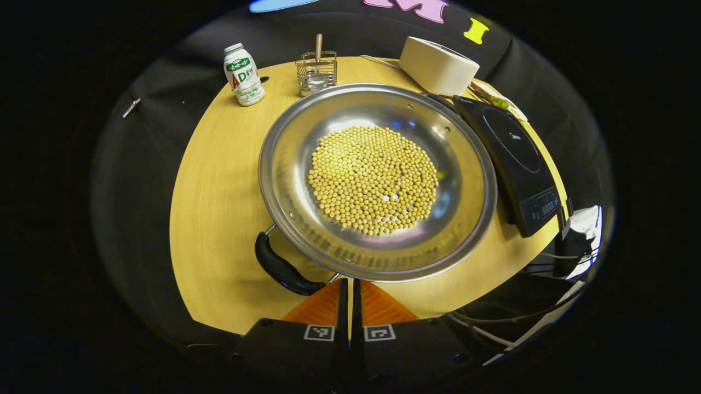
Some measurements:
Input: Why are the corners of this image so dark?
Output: The wide, fisheye-like view leaves a black border around the rounded picture.
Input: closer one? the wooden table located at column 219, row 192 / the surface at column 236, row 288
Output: The surface at column 236, row 288.
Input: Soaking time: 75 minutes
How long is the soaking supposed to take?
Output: The soaking time is 75 minutes.
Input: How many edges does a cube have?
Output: A cube has 12 edges.
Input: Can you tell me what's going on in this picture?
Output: A gripper is positioned in front of a metal pan holding many small yellow beans, on a wooden table with a bottle, a wire rack and a black cooktop around it.
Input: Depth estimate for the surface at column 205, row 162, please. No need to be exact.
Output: About 250 millimeters.
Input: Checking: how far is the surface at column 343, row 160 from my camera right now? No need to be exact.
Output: About 217 millimeters.
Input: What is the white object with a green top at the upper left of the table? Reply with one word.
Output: Bottle
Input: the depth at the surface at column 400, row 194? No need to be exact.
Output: About 210 millimeters.
